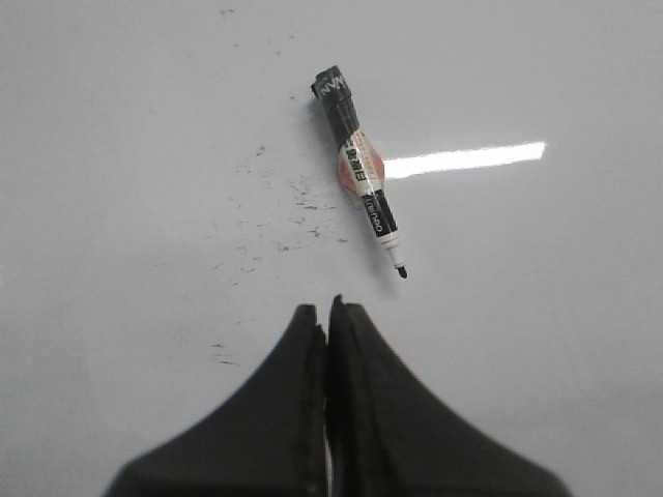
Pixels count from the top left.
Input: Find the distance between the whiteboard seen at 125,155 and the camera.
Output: Roughly 341 millimetres
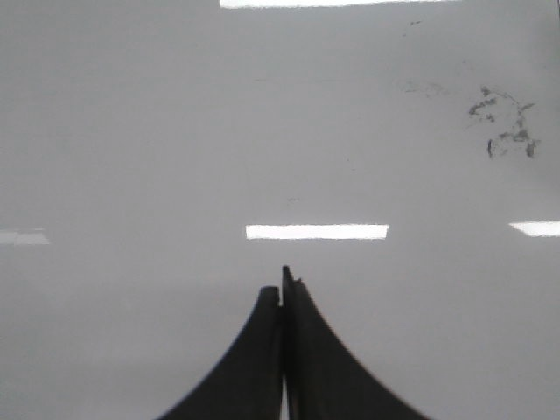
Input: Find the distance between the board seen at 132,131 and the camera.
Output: Roughly 347 millimetres
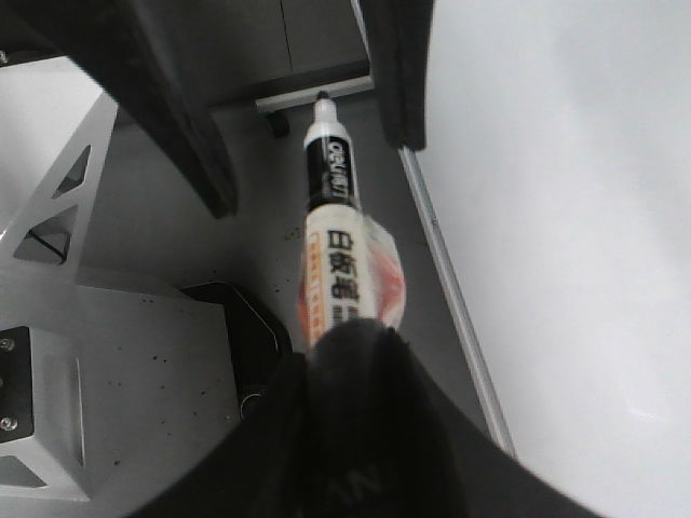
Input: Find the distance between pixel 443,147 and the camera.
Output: Roughly 453 millimetres
